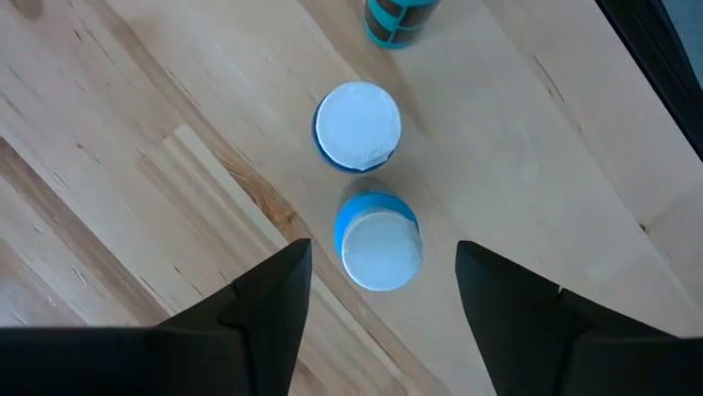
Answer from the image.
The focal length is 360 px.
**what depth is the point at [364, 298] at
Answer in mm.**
224 mm

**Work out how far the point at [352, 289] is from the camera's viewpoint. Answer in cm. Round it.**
22 cm

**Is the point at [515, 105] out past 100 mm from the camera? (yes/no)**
yes

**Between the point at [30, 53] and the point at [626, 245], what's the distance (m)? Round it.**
0.37 m

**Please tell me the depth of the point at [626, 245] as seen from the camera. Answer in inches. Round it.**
9 in

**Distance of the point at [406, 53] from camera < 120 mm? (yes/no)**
no

